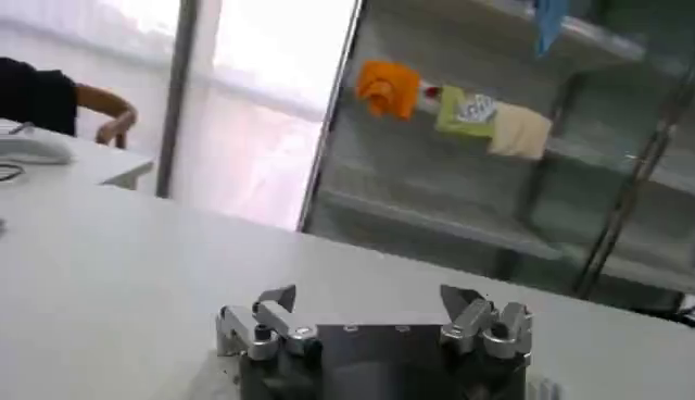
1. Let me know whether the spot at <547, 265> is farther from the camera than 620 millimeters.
yes
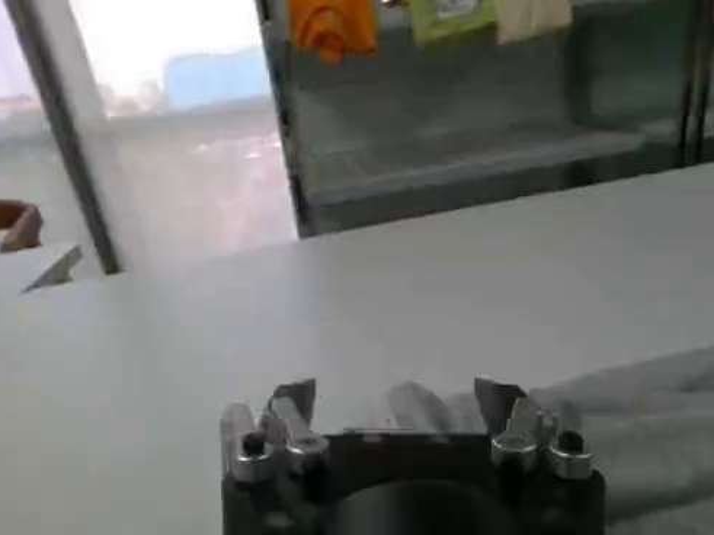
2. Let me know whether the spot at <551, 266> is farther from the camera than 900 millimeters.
no
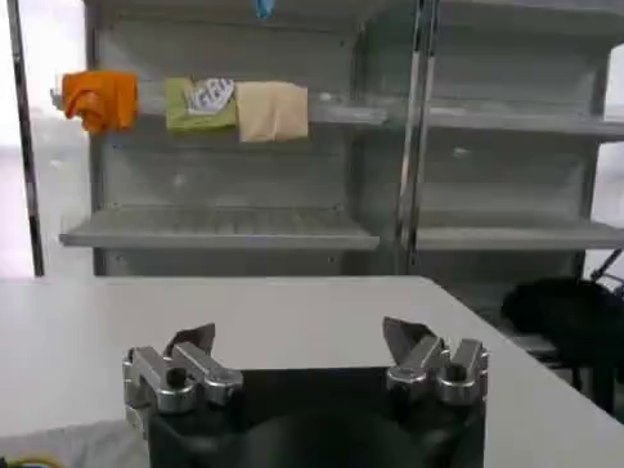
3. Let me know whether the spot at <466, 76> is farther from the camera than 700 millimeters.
yes
